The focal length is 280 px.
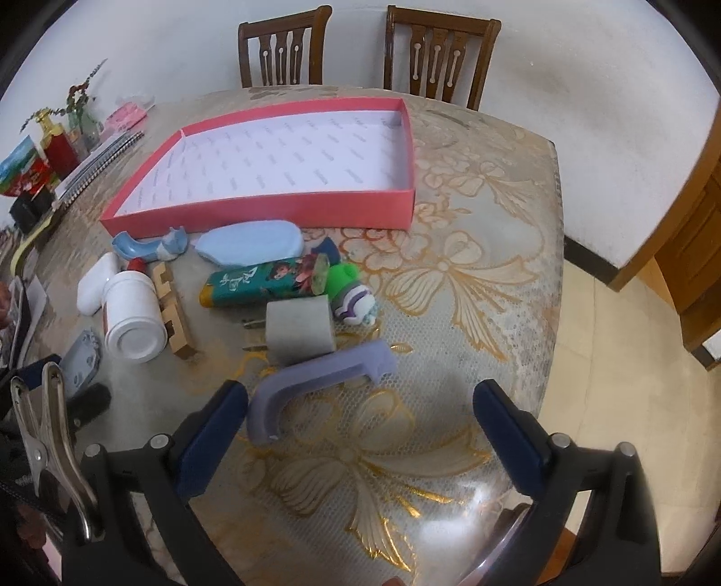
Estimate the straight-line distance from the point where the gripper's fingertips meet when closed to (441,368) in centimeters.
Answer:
3.9

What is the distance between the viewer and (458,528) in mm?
89

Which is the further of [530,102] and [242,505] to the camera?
[530,102]

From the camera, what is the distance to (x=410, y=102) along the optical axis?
304 millimetres

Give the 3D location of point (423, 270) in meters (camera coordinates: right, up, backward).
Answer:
(0.036, 0.019, -0.159)

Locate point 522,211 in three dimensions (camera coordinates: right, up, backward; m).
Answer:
(0.129, 0.073, -0.187)

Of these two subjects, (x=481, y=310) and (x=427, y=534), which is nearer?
(x=427, y=534)

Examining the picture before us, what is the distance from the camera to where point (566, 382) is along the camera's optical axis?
2.649 ft

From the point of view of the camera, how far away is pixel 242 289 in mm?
133

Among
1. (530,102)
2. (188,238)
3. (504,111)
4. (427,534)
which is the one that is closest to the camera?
(427,534)

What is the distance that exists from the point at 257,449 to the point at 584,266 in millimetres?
1514

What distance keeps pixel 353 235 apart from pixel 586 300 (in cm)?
132.1

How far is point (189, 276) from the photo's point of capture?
0.163 m

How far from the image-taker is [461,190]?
197 mm

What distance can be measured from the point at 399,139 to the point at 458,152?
5.8 centimetres

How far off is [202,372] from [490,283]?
17.3 cm

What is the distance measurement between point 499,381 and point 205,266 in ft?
0.628

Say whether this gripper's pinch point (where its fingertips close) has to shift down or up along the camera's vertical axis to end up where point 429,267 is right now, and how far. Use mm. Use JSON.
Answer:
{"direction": "up", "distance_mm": 57}

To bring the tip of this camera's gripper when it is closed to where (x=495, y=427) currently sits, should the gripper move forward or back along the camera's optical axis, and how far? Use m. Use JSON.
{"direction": "back", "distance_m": 0.046}

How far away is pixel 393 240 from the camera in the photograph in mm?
171

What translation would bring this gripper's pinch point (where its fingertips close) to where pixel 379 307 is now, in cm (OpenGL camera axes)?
(0.8, 3.4, -1.8)

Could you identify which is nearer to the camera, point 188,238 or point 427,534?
point 427,534

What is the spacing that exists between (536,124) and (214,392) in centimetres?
115.1

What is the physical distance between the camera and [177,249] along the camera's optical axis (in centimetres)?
16.5

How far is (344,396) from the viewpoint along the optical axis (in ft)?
0.408

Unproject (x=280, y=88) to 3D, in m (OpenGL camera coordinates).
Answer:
(-0.148, 0.390, -0.378)

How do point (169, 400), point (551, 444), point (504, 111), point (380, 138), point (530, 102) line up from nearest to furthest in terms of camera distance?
point (551, 444)
point (169, 400)
point (380, 138)
point (530, 102)
point (504, 111)
